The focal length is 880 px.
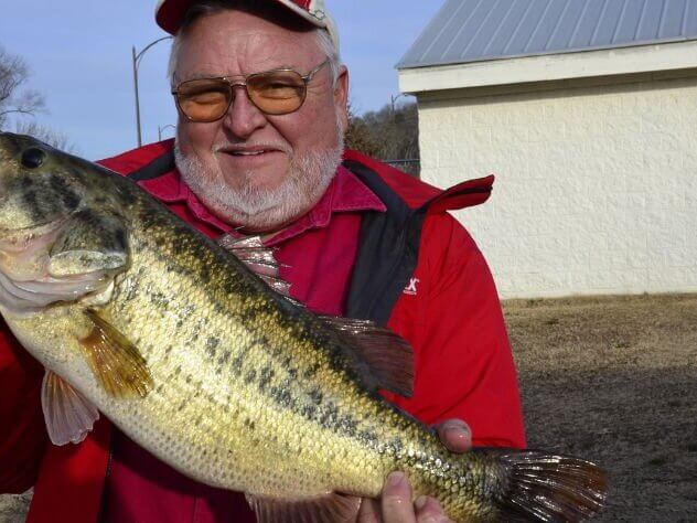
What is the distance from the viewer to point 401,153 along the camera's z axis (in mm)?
40172

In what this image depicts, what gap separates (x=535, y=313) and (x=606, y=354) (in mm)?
3089

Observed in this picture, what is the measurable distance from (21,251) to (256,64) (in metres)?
1.12

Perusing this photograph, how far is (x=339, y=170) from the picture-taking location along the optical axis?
3332mm

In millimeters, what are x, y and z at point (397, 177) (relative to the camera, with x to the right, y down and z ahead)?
(184, -317, 3318)

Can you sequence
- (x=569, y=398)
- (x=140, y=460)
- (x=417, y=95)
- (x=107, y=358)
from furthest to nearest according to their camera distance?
(x=417, y=95) > (x=569, y=398) > (x=140, y=460) > (x=107, y=358)

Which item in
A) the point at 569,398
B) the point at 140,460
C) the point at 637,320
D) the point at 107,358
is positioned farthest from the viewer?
the point at 637,320

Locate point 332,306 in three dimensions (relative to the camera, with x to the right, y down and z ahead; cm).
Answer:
(-5, 15, 287)

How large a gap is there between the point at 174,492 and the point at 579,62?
11.5 meters

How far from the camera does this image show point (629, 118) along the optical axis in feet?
43.3

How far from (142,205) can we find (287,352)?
22.2 inches

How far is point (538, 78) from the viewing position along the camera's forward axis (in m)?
13.1

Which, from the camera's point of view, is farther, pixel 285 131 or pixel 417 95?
pixel 417 95

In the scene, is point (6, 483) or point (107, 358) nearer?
point (107, 358)

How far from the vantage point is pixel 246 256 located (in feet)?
8.51

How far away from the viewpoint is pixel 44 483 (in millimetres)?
2773

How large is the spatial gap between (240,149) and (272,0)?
52cm

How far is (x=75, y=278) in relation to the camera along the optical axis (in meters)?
2.29

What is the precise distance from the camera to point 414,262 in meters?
2.87

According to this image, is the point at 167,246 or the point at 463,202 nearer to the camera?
the point at 167,246

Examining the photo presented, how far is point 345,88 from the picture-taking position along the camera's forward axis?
3.45 meters

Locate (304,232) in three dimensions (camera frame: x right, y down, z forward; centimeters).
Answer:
(-15, -10, 306)

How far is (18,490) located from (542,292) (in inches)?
453
